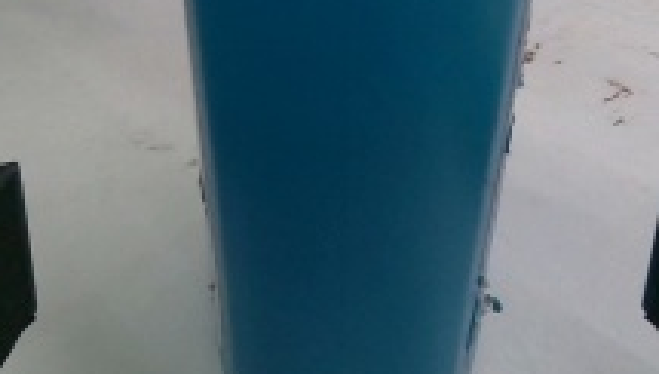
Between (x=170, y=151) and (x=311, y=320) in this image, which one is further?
(x=170, y=151)

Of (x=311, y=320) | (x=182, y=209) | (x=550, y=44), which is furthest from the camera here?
(x=550, y=44)

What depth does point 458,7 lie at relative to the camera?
0.07 metres

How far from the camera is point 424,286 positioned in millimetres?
90

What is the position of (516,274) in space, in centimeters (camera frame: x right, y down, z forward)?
(4.1, 1.9, 15.1)

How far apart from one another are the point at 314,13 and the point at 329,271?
1.35 inches

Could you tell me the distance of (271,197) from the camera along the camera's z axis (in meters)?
0.08

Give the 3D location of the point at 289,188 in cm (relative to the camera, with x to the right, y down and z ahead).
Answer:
(-0.5, 0.0, 7.9)

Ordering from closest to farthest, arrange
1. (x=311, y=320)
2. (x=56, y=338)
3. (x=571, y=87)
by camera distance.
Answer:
(x=311, y=320), (x=56, y=338), (x=571, y=87)

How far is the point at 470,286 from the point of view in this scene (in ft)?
0.32

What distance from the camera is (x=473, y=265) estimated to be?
0.311ft

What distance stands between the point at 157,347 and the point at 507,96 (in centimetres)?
8.6

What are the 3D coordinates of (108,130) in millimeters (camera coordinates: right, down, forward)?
(-66, -17, 195)

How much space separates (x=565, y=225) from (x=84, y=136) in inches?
5.25

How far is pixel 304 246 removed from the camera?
8.4cm

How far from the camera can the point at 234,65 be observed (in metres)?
0.07

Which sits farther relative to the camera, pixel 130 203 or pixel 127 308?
pixel 130 203

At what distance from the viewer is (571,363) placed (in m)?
0.13

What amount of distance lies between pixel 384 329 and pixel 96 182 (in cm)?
10.8

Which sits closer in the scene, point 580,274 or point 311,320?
point 311,320

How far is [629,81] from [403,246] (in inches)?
6.63

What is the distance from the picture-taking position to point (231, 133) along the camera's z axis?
0.08 metres

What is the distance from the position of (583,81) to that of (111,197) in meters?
0.15
